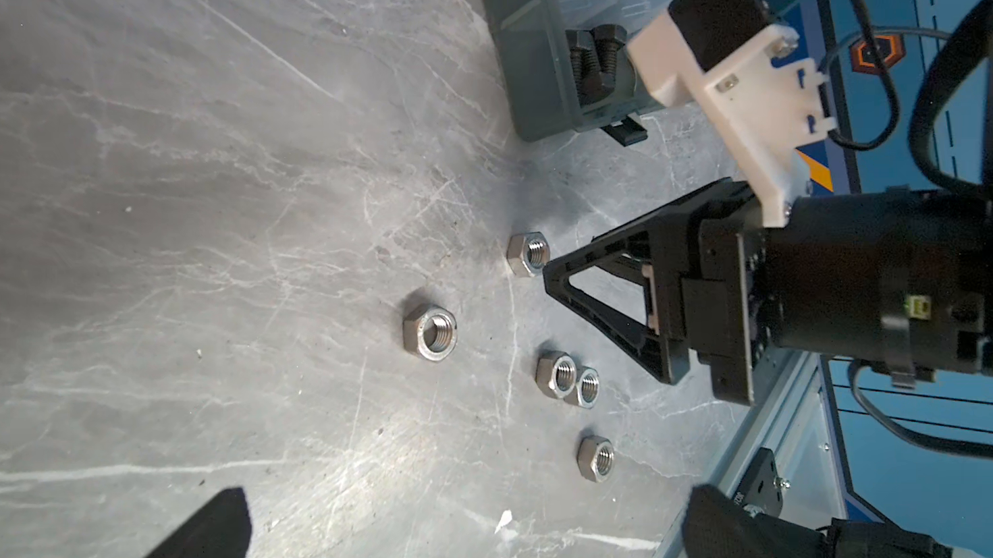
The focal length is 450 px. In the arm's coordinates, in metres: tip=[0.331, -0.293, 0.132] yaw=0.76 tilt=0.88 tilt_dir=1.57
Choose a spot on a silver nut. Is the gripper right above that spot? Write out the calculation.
Silver nut: at (428, 325)
Spot straight below the gripper: (291, 419)
Gap right in the picture: about 0.063 m
Gap up in the picture: about 0.034 m
Picture right, in the arm's axes = (cos(yaw), sin(yaw)) = (cos(0.76), sin(0.76)) = (0.725, 0.689)
Picture up, in the arm's axes = (-sin(yaw), cos(yaw)) = (-0.689, 0.725)
Move = gap right * picture right + gap up * picture up = 0.063 * (0.725, 0.689) + 0.034 * (-0.689, 0.725) = (0.022, 0.068) m
New position = tip + move = (0.331, -0.293) + (0.022, 0.068) = (0.353, -0.225) m
Distance to move = sqrt(0.022^2 + 0.068^2) = 0.071 m
Lined up (within 0.02 m)? 0.071 >= 0.02, so no
